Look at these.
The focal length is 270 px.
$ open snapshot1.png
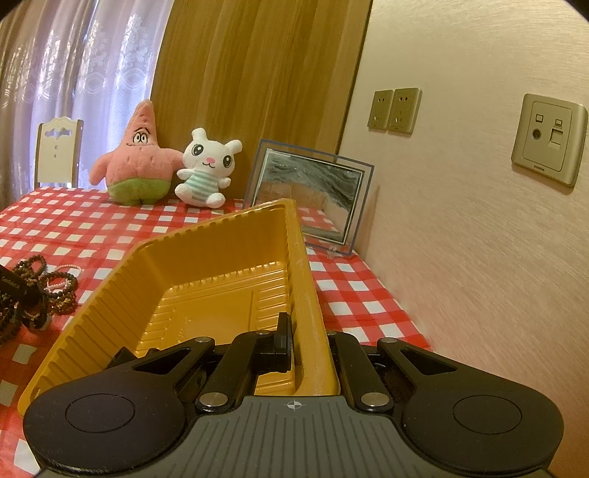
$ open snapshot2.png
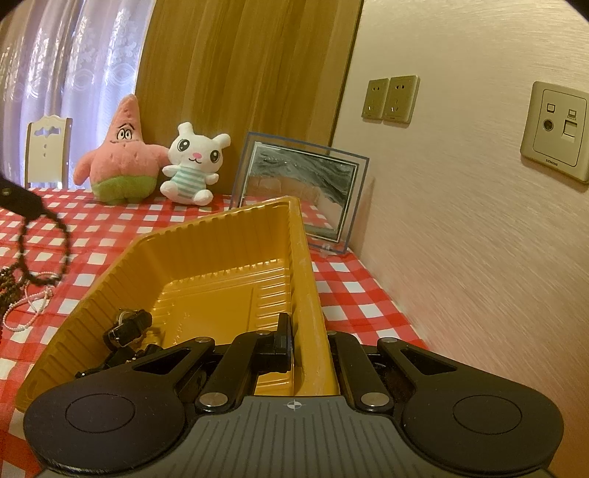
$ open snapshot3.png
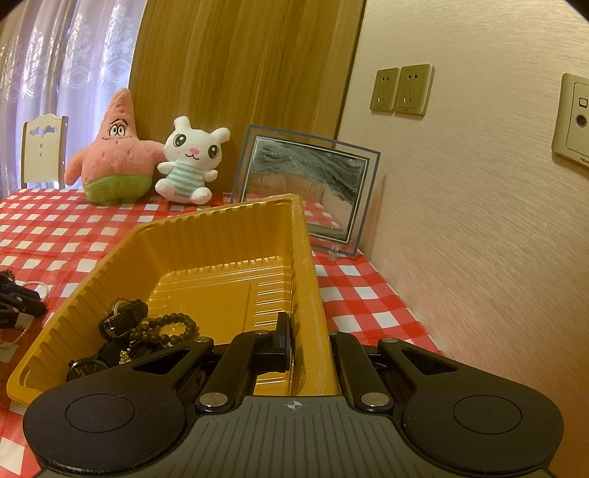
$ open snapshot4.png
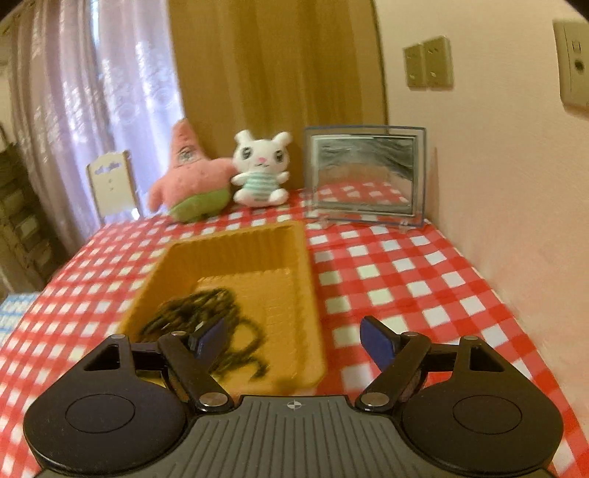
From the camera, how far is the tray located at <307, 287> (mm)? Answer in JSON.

{"value_mm": 261}

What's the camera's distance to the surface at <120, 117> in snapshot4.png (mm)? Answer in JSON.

{"value_mm": 1218}

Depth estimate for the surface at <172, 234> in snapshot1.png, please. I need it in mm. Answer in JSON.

{"value_mm": 279}

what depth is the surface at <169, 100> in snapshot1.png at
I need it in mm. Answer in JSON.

{"value_mm": 531}

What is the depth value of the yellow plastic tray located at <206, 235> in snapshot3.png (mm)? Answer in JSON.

{"value_mm": 271}

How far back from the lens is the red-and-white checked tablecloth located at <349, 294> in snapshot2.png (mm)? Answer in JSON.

{"value_mm": 374}

